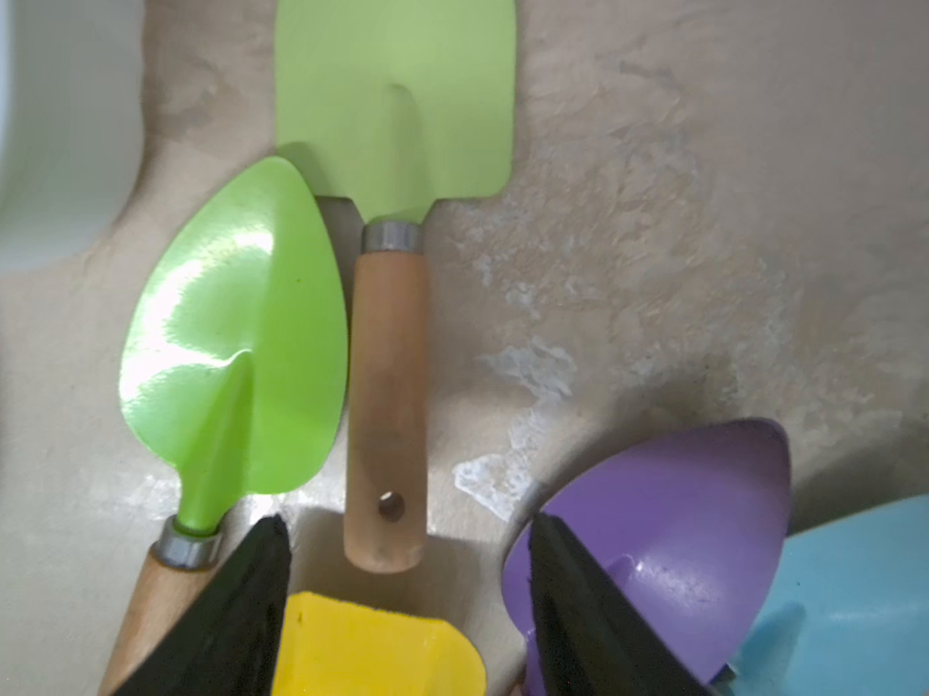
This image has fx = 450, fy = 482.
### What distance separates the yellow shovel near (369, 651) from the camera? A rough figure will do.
14 cm

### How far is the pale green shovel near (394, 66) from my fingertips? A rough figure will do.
13 cm

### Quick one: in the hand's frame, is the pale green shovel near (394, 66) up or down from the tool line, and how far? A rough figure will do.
up: 8 cm

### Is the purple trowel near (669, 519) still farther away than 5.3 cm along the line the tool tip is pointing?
no

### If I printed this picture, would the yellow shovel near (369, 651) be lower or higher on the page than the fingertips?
lower

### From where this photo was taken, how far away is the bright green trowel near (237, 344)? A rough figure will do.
15 cm

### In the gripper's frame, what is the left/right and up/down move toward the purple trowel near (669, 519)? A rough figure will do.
right: 8 cm; down: 4 cm

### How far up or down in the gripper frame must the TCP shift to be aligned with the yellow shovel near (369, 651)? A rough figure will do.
down: 7 cm

